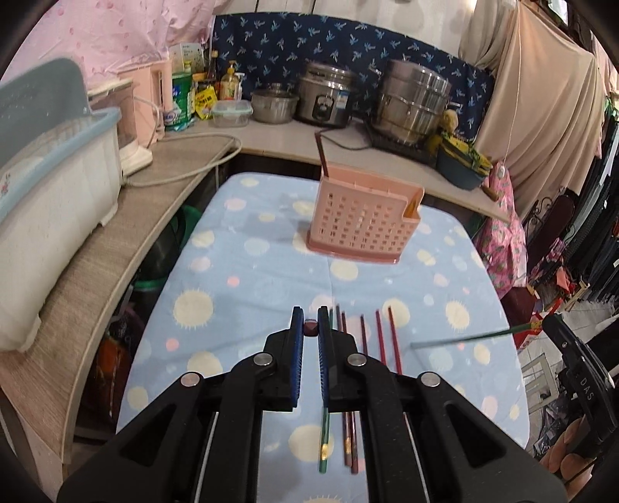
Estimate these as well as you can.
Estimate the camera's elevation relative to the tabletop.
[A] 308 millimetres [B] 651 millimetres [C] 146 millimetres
[A]
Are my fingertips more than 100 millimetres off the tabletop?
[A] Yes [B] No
[A]
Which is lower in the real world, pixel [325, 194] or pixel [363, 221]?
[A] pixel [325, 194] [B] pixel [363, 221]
[B]
